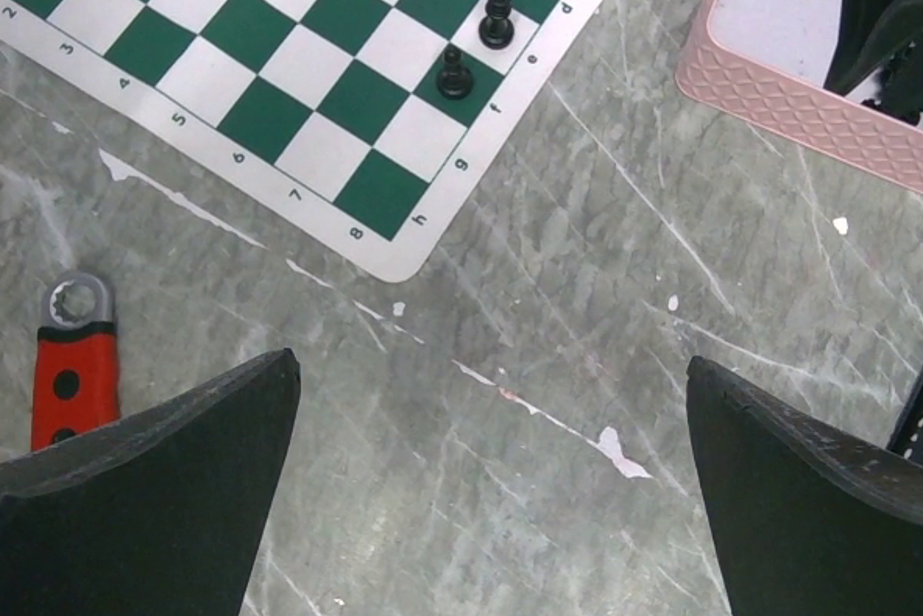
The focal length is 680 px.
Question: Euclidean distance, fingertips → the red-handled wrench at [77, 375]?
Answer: That's about 0.260 m.

